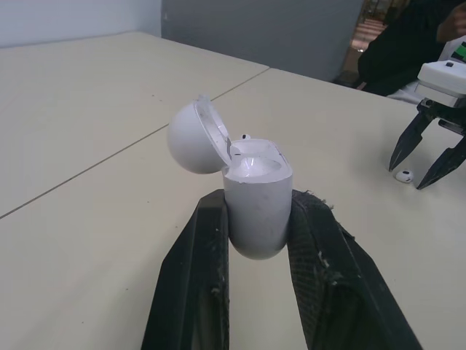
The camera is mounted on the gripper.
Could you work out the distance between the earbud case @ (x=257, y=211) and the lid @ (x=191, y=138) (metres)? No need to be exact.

That's roughly 0.03 metres.

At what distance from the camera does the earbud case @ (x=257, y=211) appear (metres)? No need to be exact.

About 0.08 metres.

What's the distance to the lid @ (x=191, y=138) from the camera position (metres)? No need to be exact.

Its depth is about 0.08 metres.

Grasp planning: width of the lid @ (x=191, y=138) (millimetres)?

Around 18 millimetres across.

